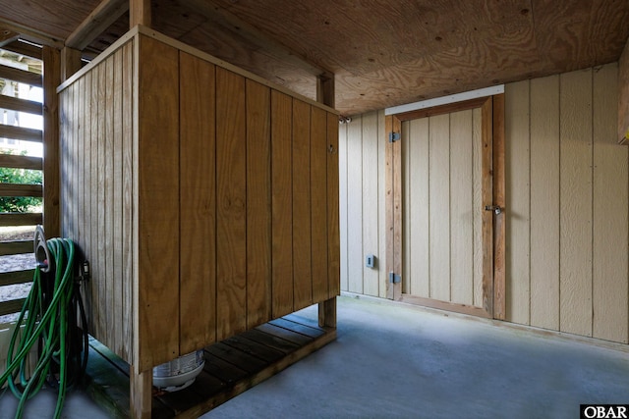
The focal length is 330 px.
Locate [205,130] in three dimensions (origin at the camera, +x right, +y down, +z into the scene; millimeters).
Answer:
(-506, -366, 1521)

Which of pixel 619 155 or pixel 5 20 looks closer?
pixel 5 20

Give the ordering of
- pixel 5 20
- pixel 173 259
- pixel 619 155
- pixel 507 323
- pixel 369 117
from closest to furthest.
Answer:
pixel 173 259
pixel 5 20
pixel 619 155
pixel 507 323
pixel 369 117

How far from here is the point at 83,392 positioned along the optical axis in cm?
165

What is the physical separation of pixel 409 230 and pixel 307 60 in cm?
183

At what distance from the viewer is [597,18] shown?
1.75 m

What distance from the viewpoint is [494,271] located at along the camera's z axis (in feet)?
8.91

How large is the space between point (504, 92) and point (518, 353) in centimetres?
200

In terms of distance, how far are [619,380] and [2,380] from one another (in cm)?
313

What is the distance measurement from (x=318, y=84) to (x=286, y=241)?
1.26 m

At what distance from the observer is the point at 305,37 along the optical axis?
1.98 m

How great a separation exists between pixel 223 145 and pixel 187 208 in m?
0.37

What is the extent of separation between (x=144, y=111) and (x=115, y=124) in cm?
22

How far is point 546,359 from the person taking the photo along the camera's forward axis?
2104 millimetres

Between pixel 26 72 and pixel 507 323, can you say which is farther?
pixel 507 323

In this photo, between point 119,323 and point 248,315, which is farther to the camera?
point 248,315

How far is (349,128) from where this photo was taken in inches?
142

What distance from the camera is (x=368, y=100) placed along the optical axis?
10.1 feet

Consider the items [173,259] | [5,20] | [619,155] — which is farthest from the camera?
[619,155]

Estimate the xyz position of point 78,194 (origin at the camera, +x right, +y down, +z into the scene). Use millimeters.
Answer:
(-1266, -79, 1748)

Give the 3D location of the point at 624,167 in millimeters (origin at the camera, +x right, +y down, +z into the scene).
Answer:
(2132, -291, 2244)

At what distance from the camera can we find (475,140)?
2.81m

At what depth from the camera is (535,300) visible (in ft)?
8.38
